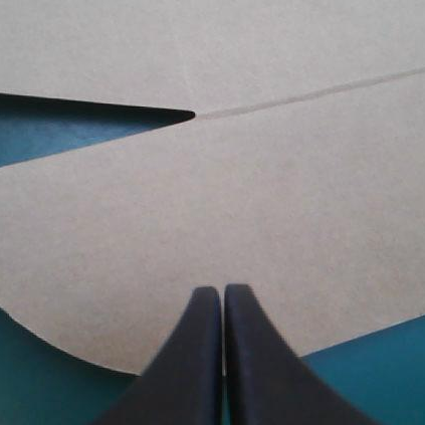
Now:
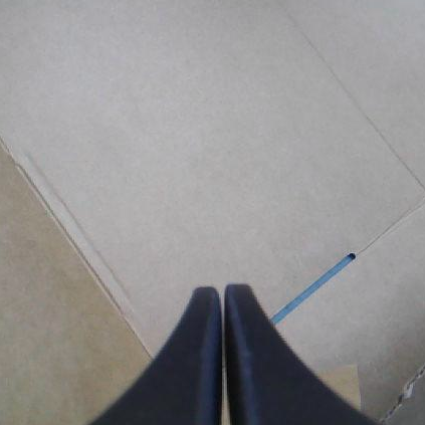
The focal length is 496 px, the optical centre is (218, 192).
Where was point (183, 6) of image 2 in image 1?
out of view
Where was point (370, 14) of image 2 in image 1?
out of view
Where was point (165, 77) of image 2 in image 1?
out of view
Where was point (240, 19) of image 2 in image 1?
out of view
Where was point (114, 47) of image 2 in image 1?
out of view
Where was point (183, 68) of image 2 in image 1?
out of view
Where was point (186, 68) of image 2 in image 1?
out of view
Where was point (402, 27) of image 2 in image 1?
out of view
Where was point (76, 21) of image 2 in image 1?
out of view
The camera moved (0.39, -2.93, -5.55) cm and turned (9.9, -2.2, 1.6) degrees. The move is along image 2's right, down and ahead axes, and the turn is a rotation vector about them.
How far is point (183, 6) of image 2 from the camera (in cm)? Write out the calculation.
Match in image 1: out of view, so can't triangulate
Estimated depth ~ 31.9 cm
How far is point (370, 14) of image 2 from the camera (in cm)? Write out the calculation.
Match in image 1: out of view, so can't triangulate
Estimated depth ~ 33.0 cm
